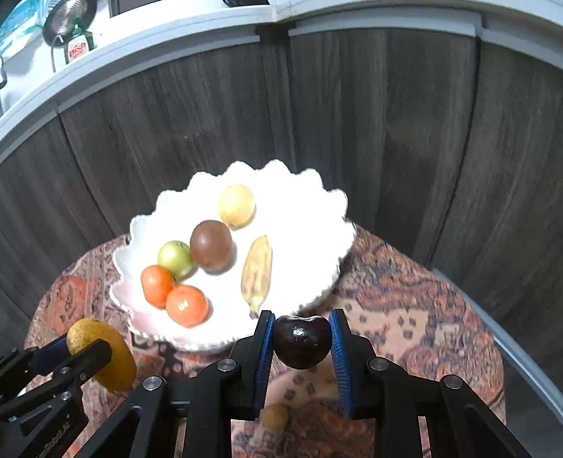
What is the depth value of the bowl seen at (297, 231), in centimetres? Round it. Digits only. 32
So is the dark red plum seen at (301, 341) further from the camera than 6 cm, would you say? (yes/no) yes
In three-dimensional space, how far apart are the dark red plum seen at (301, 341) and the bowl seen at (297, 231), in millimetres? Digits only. 227
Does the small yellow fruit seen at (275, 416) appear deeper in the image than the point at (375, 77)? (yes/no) no
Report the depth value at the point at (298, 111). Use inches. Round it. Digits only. 18
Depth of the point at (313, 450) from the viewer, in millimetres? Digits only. 142
